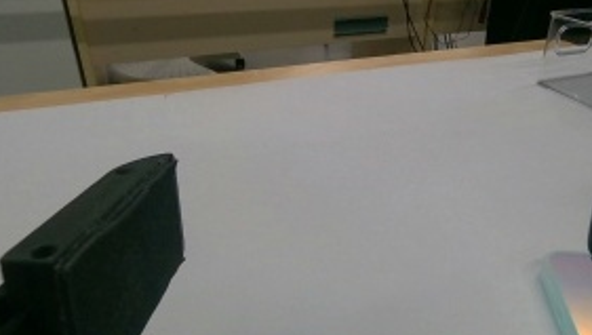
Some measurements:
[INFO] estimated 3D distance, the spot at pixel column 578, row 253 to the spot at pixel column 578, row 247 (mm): 6
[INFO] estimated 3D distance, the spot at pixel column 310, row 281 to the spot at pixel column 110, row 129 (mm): 220
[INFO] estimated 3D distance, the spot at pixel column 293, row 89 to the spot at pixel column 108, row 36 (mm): 1123
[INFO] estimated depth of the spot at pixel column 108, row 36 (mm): 1362
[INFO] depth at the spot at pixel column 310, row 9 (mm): 1508
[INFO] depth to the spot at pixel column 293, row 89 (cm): 43.0
